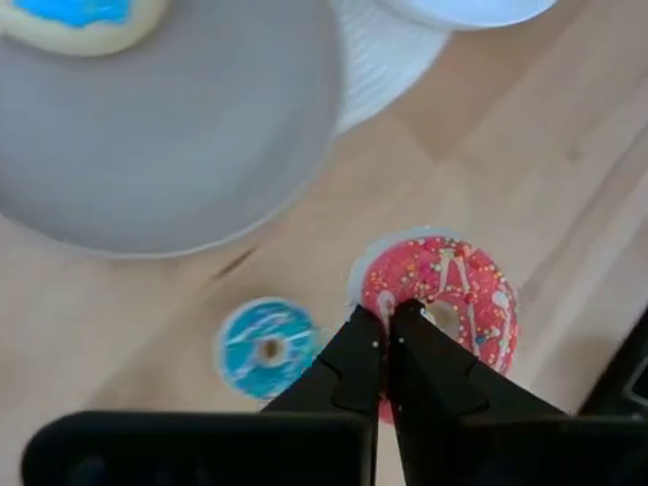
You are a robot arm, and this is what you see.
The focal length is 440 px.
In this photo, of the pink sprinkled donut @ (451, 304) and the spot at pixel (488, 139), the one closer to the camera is the pink sprinkled donut @ (451, 304).
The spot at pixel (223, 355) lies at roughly 7.9 inches from the camera.
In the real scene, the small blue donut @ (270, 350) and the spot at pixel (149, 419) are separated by 7.0 inches, point to point.
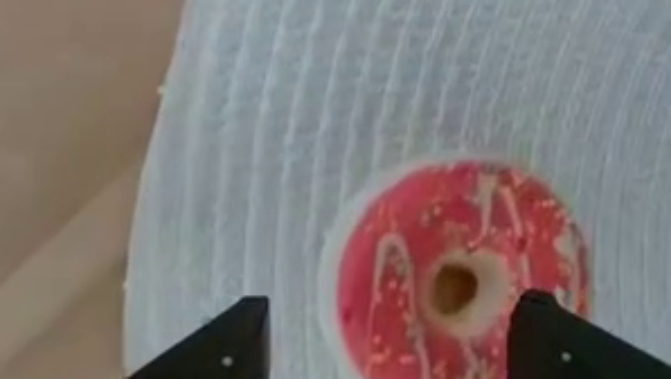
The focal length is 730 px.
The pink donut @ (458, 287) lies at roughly 4.9 inches from the camera.
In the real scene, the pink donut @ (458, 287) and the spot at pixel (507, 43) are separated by 1.9 inches, point to point.
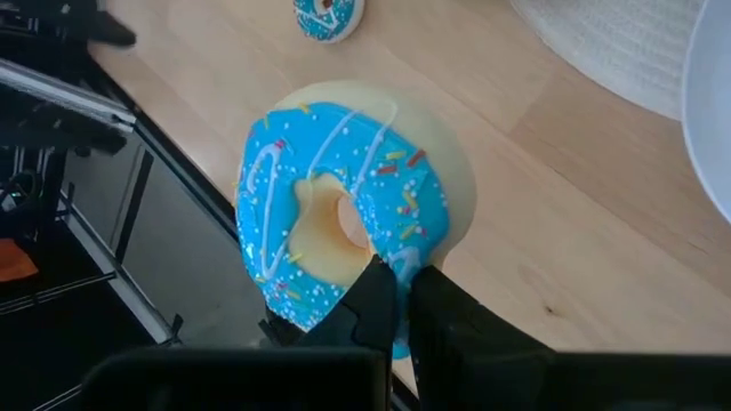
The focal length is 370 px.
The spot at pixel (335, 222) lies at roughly 4.5 inches from the camera.
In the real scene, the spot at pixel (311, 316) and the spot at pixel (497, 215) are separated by 6.0 inches, point to point.
